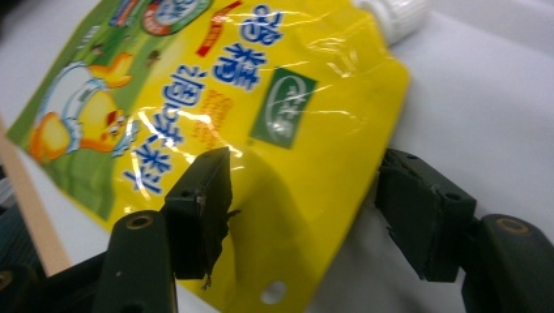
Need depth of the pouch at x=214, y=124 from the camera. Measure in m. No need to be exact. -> 0.12 m
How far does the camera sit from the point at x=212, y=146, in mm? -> 113 mm
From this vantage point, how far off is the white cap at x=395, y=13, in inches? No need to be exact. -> 5 in
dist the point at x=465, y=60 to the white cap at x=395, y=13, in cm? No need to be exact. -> 4 cm
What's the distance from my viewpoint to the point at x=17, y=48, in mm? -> 233 mm
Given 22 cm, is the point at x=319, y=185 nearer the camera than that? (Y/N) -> Y
